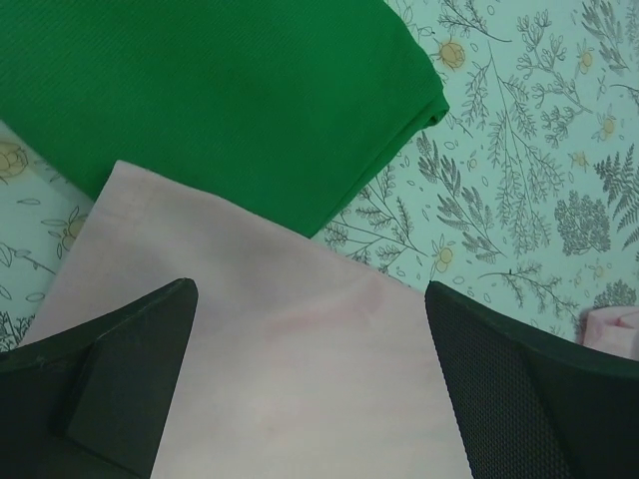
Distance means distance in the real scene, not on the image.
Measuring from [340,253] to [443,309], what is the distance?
0.109 m

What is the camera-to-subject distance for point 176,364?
0.428 ft

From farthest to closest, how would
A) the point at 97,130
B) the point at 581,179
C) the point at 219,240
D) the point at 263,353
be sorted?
1. the point at 581,179
2. the point at 263,353
3. the point at 219,240
4. the point at 97,130

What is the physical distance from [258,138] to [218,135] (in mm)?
20

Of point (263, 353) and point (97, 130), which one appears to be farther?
point (263, 353)

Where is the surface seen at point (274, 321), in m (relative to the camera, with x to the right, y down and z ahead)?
(-0.022, 0.045, 0.225)

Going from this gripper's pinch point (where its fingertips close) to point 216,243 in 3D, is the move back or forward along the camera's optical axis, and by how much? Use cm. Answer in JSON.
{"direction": "forward", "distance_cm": 5.5}

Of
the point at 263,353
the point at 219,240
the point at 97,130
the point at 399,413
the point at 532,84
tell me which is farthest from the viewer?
the point at 532,84

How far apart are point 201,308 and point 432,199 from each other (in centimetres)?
16.3

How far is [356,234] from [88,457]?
18.6 cm

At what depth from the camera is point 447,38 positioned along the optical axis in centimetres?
25.8

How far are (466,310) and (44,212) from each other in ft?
0.617

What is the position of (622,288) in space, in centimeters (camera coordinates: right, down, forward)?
(27.5, 4.0, 34.2)

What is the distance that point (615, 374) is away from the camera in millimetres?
62

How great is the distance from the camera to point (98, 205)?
0.177 meters

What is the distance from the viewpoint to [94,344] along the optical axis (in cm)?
8.4

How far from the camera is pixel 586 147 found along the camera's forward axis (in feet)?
1.028

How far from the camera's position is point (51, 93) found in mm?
168

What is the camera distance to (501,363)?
8.9cm

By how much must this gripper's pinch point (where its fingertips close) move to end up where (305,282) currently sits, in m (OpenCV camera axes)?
(-0.003, 0.005, 0.078)

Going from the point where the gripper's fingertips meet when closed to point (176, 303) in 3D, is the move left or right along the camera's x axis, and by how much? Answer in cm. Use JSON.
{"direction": "left", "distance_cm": 4.4}

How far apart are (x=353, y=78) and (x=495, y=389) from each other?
7.03 inches

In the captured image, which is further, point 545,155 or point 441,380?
point 545,155

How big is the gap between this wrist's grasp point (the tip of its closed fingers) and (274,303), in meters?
0.078

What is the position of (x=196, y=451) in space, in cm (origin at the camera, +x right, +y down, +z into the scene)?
(-6.4, 11.6, 21.5)

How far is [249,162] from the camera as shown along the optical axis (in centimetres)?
20.3

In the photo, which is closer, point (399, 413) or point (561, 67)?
point (399, 413)
